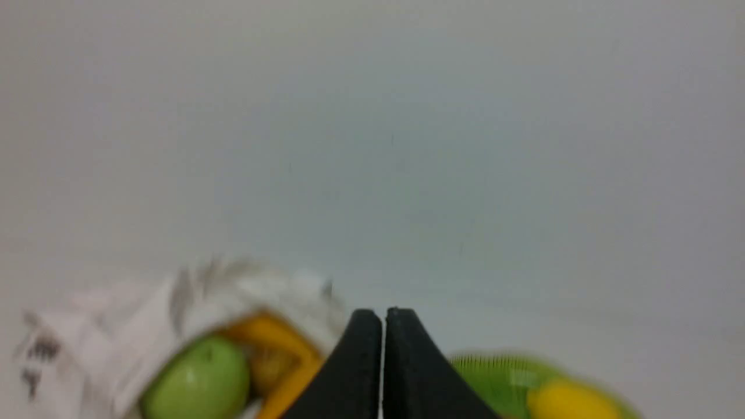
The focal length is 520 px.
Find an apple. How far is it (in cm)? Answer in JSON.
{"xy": [198, 390], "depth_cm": 34.6}
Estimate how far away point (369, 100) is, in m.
0.539
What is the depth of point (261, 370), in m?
0.393
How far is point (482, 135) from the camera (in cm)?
55.1
